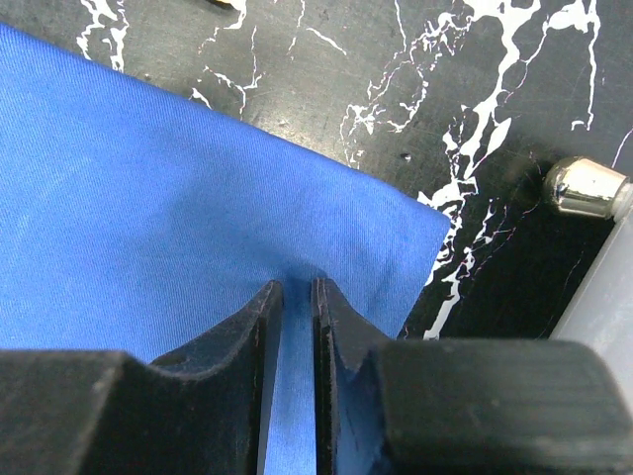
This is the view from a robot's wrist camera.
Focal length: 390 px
Operator: Need depth of point (512, 430) from the camera. Give it in cm. Tell me briefly.
Robot: Somewhere near 2.9 cm.
Operator: I want the depth gap: how far behind point (472, 38) is point (577, 273), in cm? Tell me briefly.
Robot: Close to 4.6 cm.
Operator: Is point (320, 183) nearer than 6 cm to the camera or not? (Y/N)
Robot: N
